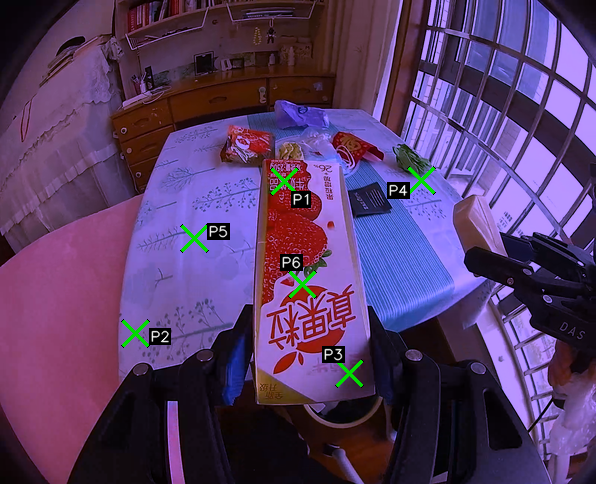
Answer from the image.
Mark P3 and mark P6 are 0.043 meters apart.
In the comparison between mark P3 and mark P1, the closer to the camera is mark P3.
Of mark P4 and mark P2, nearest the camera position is mark P2.
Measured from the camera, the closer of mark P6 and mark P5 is mark P6.
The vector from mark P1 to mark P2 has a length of 0.272 meters.
